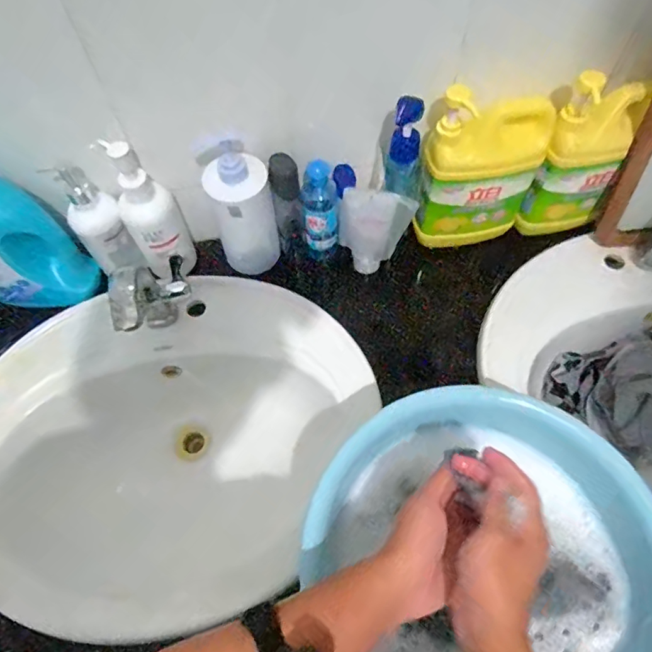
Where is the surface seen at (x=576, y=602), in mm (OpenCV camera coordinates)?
(244, 270, 470)

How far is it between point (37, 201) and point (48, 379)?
0.762 ft

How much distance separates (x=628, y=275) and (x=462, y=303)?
0.759 ft

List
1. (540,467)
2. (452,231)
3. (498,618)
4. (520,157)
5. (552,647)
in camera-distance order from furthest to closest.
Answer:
(452,231), (520,157), (540,467), (552,647), (498,618)

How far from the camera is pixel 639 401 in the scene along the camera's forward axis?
2.126ft

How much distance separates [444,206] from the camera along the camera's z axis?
2.129 feet

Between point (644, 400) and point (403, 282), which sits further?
point (403, 282)

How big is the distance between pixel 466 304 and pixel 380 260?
178 millimetres

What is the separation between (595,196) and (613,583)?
0.473 metres

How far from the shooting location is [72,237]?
2.101 feet

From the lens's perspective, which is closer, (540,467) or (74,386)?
(540,467)

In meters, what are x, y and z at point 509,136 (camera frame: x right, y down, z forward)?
(0.220, -0.227, 0.590)

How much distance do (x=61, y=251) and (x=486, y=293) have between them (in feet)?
2.038

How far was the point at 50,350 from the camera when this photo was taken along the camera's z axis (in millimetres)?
655

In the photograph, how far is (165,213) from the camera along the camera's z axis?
62.0 cm

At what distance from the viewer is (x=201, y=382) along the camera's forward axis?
0.724m

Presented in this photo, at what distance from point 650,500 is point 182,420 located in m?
0.597

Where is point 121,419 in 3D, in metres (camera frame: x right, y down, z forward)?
(-0.299, 0.137, 0.700)

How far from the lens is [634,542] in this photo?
46.6 cm

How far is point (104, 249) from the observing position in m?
0.655

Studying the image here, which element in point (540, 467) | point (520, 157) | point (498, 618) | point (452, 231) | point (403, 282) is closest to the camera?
point (498, 618)

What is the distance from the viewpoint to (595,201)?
2.233ft
